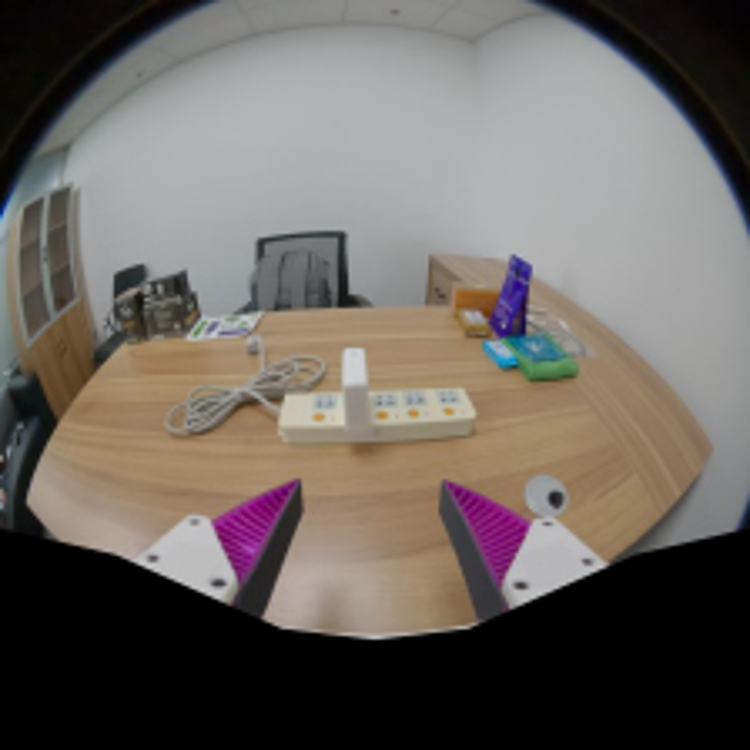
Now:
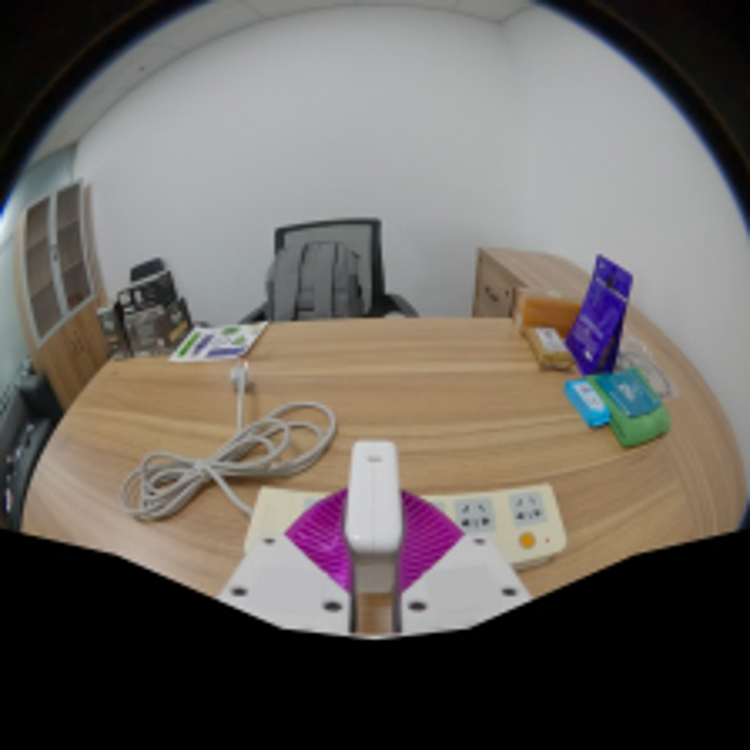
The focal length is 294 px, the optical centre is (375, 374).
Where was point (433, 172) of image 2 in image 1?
[393, 188]
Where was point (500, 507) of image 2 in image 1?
[430, 395]
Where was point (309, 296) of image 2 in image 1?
[287, 296]
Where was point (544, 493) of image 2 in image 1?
[459, 392]
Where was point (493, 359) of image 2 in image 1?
[431, 331]
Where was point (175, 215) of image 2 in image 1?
[160, 224]
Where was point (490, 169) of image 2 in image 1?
[444, 184]
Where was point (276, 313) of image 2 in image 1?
[259, 310]
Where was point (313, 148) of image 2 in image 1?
[288, 166]
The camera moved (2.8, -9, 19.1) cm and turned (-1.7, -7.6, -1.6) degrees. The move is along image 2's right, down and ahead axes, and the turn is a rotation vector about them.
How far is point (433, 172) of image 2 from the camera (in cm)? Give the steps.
In image 1: (393, 188)
Lens distortion: too large to triangulate
Estimated depth ≈ 124.8 cm
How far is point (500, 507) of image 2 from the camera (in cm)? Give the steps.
In image 1: (430, 395)
Lens distortion: too large to triangulate
Estimated depth ≈ 21.1 cm
